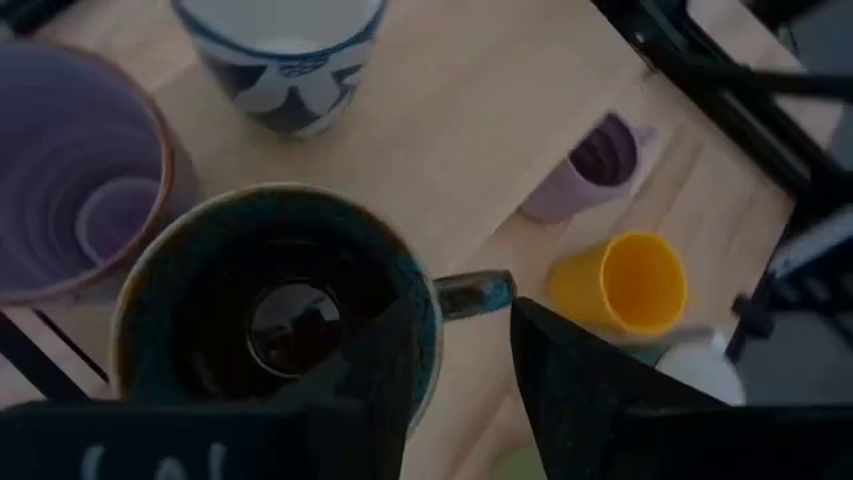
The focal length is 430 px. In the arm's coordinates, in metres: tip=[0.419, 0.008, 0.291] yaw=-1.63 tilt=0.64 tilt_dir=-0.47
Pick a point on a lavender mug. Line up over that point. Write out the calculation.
Lavender mug: pixel (73, 174)
Going straight down, the gripper lands at: (436, 324)
Error right in the picture ~ -0.141 m
Error up in the picture ~ 0.067 m
Picture right, in the arm's axes = (cos(yaw), sin(yaw)) = (cos(-1.63), sin(-1.63)) = (-0.059, -0.998)
Picture up, in the arm's axes = (-sin(yaw), cos(yaw)) = (0.998, -0.059)
Move = error right * picture right + error up * picture up = -0.141 * (-0.059, -0.998) + 0.067 * (0.998, -0.059) = (0.075, 0.137) m
New position = tip + move = (0.419, 0.008) + (0.075, 0.137) = (0.494, 0.145) m
Distance to move = sqrt(0.075**2 + 0.137**2) = 0.156 m
Already lined up (within 0.02 m)? 0.156 >= 0.02, so no
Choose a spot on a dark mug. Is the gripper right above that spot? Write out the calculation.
Dark mug: pixel (273, 314)
Going straight down, the gripper lands at: (436, 324)
Error right in the picture ~ -0.054 m
Error up in the picture ~ 0.009 m
Picture right, in the arm's axes = (cos(yaw), sin(yaw)) = (cos(-1.63), sin(-1.63)) = (-0.059, -0.998)
Picture up, in the arm's axes = (-sin(yaw), cos(yaw)) = (0.998, -0.059)
Move = error right * picture right + error up * picture up = -0.054 * (-0.059, -0.998) + 0.009 * (0.998, -0.059) = (0.012, 0.053) m
New position = tip + move = (0.419, 0.008) + (0.012, 0.053) = (0.431, 0.061) m
Distance to move = sqrt(0.012**2 + 0.053**2) = 0.054 m
Lined up (within 0.02 m)? 0.054 >= 0.02, so no
